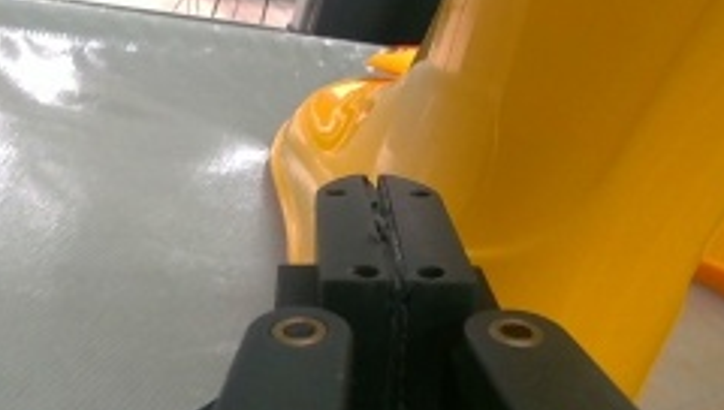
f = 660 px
Operator: Which has the larger depth value, pixel (152, 64) or pixel (266, 52)?
Robot: pixel (266, 52)
Operator: Under 300cm from the camera, pixel (390, 25)? Write 1 for yes and 0 for no.
Robot: 1
Operator: For this image, determine the depth of pixel (179, 52). Report lengths in centimetres. Leave out the unit.
Robot: 27.3
Operator: How far into the scene is pixel (221, 61), counting from the camera? Report lengths in centimetres. Leave out the unit.
Robot: 28.1
